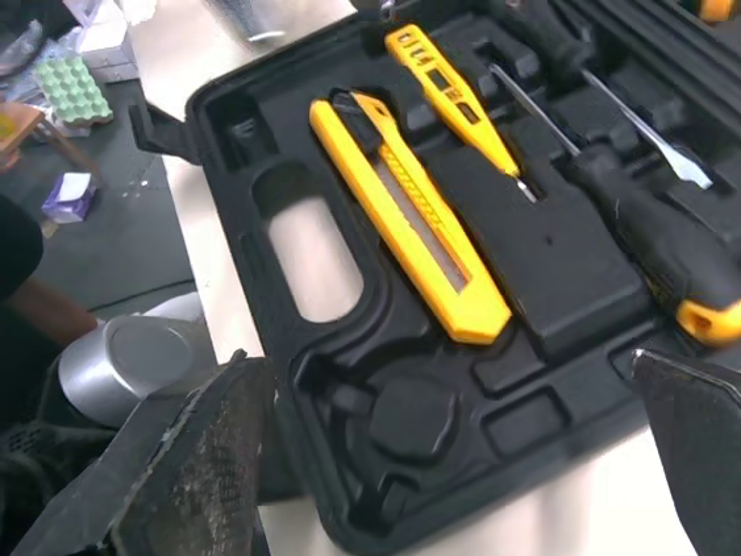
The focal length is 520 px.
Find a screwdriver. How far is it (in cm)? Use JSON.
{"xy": [657, 243], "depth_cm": 16.5}
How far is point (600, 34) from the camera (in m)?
0.219
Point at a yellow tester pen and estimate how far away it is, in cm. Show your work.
Location: (453, 92)
Edge pixels: (451, 126), (480, 102)
Apparent size = √((480 − 451)² + (126 − 102)²) = 38 px
True size ≈ 1.7 cm
Depth = focal length × true size ÷ apparent size = 520 × 1.7 ÷ 38 = 23.3 cm
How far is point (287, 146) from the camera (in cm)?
22.6
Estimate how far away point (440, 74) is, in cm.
22.9
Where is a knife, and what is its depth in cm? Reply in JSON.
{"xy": [407, 219], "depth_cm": 19.2}
